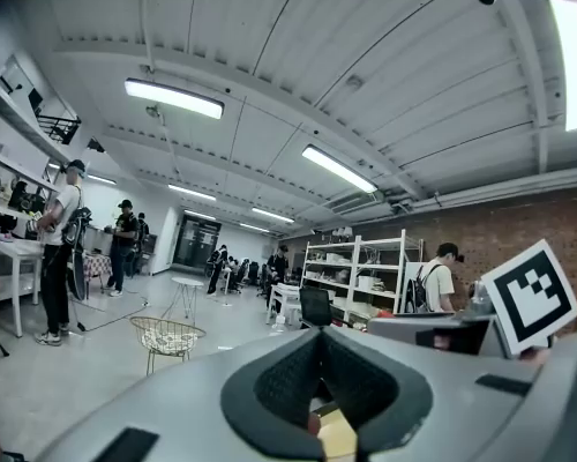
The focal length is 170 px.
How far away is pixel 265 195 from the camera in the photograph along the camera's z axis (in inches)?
178.55

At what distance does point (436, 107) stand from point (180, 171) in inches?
194.21

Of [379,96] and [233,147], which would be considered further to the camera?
[233,147]

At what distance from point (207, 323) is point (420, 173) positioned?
14.000 ft

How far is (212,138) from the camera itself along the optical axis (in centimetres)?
265.3

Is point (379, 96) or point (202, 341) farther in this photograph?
point (202, 341)

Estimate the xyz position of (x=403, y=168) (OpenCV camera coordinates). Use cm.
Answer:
(169.2, -98.4, 220.5)

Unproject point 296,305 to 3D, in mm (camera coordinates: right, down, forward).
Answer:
(105, 1255, 2781)

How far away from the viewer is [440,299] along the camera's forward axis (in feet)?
3.434

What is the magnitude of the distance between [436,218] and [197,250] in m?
6.311

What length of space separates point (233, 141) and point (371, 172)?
7.496ft

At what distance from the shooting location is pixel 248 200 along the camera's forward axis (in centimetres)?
508.8

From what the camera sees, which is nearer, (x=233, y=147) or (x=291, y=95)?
(x=291, y=95)

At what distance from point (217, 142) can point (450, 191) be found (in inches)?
161.37

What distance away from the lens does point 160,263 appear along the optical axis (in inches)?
200.15

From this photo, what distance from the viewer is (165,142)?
285.0 cm

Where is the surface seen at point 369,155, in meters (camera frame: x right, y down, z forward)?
(1.017, -0.994, 1.996)

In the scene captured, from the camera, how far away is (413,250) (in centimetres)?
255.9

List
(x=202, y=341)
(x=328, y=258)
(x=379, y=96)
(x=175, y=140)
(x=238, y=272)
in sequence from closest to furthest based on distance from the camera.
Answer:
(x=379, y=96) → (x=202, y=341) → (x=175, y=140) → (x=328, y=258) → (x=238, y=272)

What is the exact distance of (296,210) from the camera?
5069 millimetres

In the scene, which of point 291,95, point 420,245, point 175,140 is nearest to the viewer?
point 291,95

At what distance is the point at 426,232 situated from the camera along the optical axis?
2441 mm

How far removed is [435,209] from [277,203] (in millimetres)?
3816
